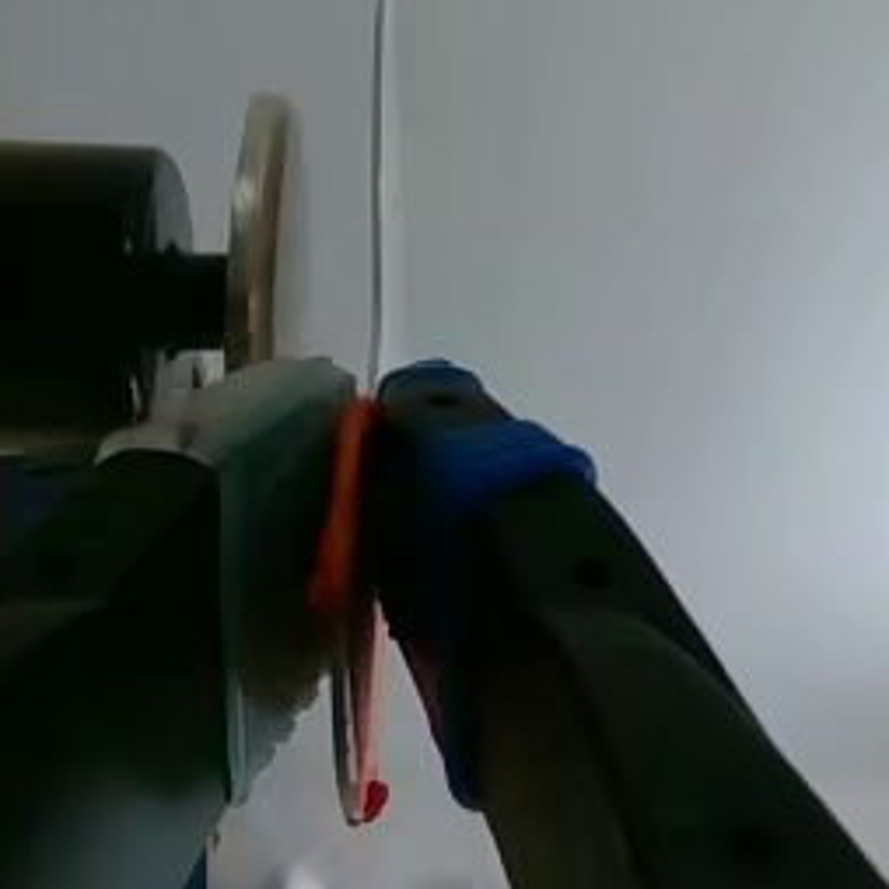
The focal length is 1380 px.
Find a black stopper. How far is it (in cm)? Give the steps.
Position in the image: (57, 281)
Edges: (63, 145), (63, 449)
Apparent size = 449 − 145 = 304 px
Actual size ≈ 3.5 cm
Depth = focal length × actual size / apparent size = 1380 × 3.5 / 304 = 15.9 cm
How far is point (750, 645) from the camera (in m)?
2.361
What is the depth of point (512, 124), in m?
1.343
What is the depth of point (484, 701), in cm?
10.3
